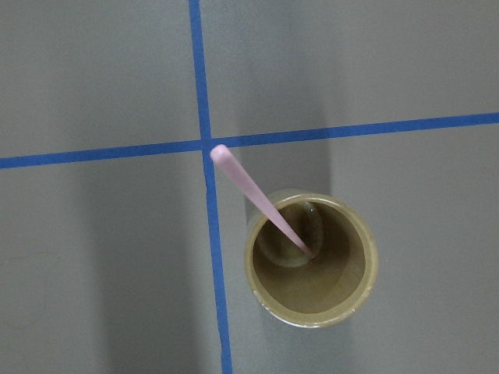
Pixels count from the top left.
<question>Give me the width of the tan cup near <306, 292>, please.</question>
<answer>0.079 metres.</answer>
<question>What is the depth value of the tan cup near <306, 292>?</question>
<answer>0.265 metres.</answer>
